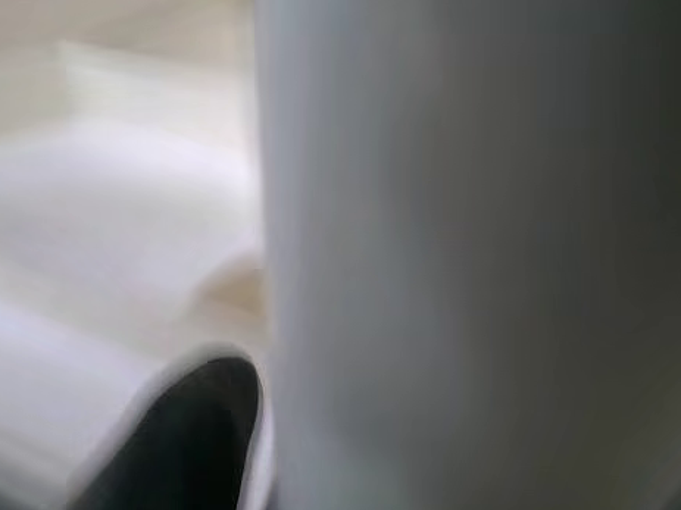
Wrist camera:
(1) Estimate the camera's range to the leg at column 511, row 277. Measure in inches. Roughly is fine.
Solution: 3 in
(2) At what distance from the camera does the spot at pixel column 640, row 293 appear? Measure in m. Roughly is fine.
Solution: 0.06 m
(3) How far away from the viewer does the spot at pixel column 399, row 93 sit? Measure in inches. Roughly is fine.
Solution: 3 in
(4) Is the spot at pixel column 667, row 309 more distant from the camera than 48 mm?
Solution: yes
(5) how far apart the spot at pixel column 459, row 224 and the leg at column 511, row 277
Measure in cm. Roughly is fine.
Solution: 1 cm
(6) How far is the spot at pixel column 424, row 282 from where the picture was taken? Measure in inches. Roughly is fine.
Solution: 3 in
